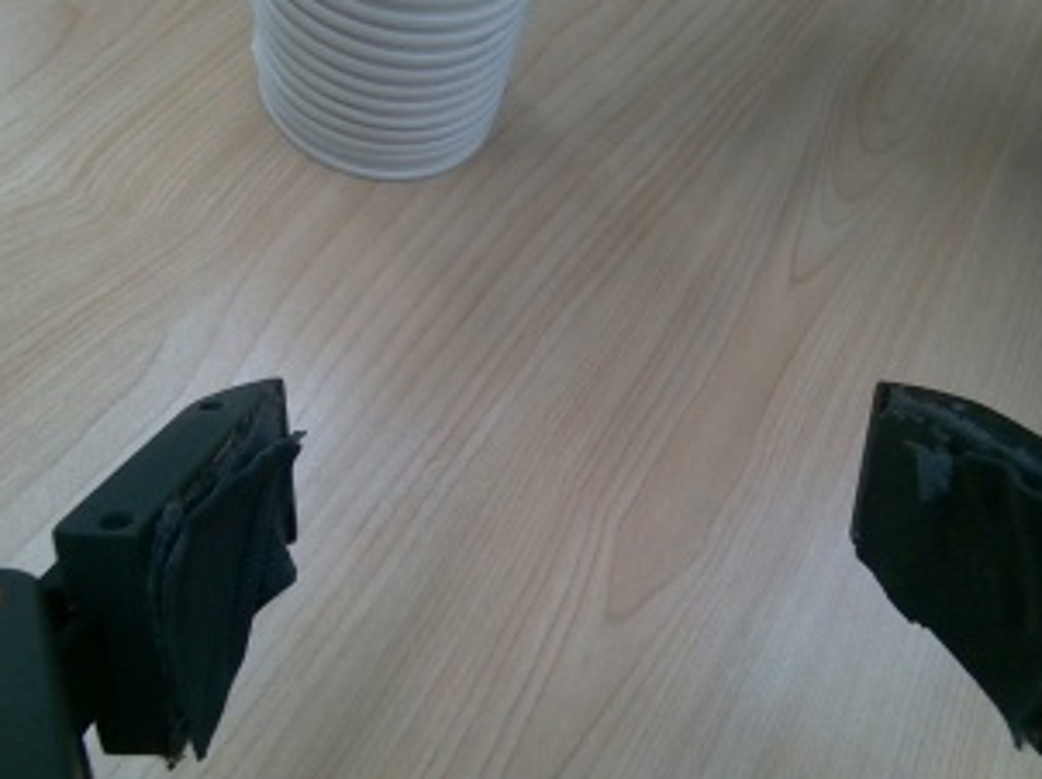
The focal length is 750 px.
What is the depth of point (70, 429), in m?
0.17
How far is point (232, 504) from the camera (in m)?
0.08
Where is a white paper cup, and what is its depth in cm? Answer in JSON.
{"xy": [381, 70], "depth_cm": 18.3}
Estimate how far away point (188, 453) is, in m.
0.08
